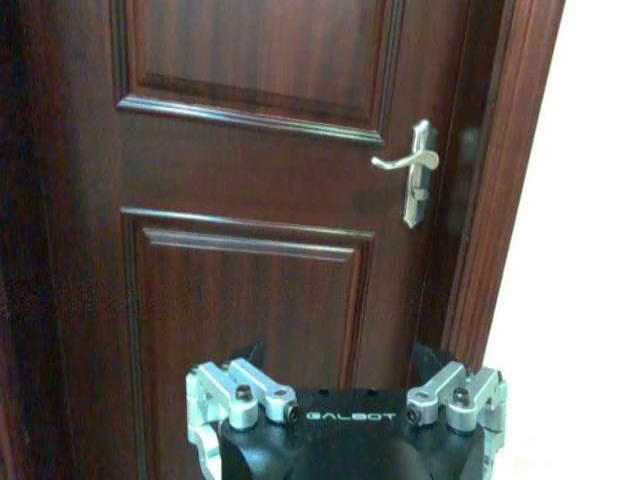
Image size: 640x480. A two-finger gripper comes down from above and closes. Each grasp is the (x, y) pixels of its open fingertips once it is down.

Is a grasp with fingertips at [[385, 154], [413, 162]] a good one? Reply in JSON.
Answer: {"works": false, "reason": "finger_hits_object"}

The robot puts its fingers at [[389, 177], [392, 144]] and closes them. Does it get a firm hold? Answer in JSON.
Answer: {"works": true}

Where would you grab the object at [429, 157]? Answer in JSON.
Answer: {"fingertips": [[398, 170], [400, 146]]}

